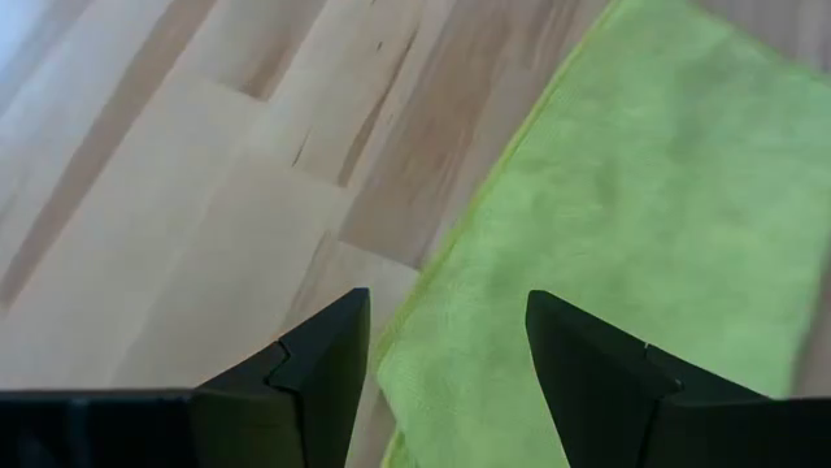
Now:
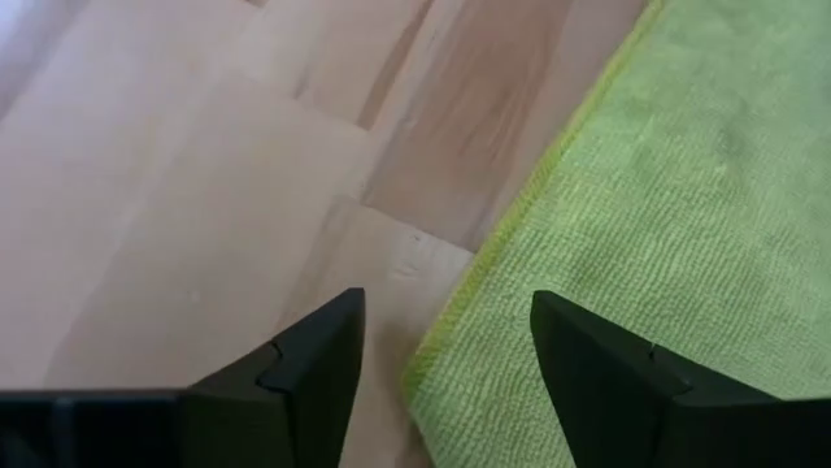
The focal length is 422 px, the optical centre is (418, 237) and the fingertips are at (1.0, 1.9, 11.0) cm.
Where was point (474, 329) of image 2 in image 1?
[419, 323]
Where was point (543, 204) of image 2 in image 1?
[469, 234]
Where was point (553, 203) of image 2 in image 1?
[476, 233]
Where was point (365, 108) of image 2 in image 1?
[342, 172]
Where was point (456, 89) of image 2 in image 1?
[407, 155]
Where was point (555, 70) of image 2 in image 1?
[477, 140]
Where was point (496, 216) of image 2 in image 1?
[436, 244]
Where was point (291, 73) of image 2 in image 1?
[288, 148]
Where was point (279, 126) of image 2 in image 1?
[280, 187]
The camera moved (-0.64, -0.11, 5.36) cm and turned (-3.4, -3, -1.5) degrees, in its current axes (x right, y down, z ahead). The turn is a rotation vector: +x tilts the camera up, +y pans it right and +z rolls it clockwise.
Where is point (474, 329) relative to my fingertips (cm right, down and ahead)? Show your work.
Match in image 1: (419, 323)
Lens distortion: small
Corrected for the turn = (419, 323) rotated by (3.4, 3, 1.5) degrees = (439, 298)
Parallax in x = 439 - 474 = -35 px
Pixels from centre = 439 - 418 = 21 px
Depth = (focal length * move right - pixels from centre * move ahead) / parallax = (422 * (-0.64) - 21 * 5.36) / (-35) = (-270.08 - 112.56) / (-35) = -382.64 / (-35) = 10.9 cm
Right of the camera = (x - centre x) * depth / focal length = (474 - 418) * 10.9 / 422 = 1.4 cm
Down from the camera = (y - centre y) * depth / focal length = (329 - 237) * 10.9 / 422 = 2.4 cm
Offset = (right, down, depth) - fingertips = (1.4, 2.4, 10.9) - (1.0, 1.9, 11.0) = (0.4, 0.5, -0.1) cm
Is that point where the fingertips would close? yes
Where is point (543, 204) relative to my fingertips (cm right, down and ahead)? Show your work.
Match in image 1: (469, 234)
Lens distortion: small
Corrected for the turn = (469, 234) rotated by (3.4, 3, 1.5) degrees = (492, 210)
Parallax in x = 492 - 543 = -51 px
Pixels from centre = 492 - 418 = 74 px
Depth = (focal length * move right - pixels from centre * move ahead) / parallax = (422 * (-0.64) - 74 * 5.36) / (-51) = (-270.08 - 396.64) / (-51) = -666.72 / (-51) = 13.1 cm
Right of the camera = (x - centre x) * depth / focal length = (543 - 418) * 13.1 / 422 = 3.9 cm
Down from the camera = (y - centre y) * depth / focal length = (204 - 237) * 13.1 / 422 = -1.0 cm
Offset = (right, down, depth) - fingertips = (3.9, -1.0, 13.1) - (1.0, 1.9, 11.0) = (2.9, -2.9, 2.1) cm
Is that point where the fingertips would close? no
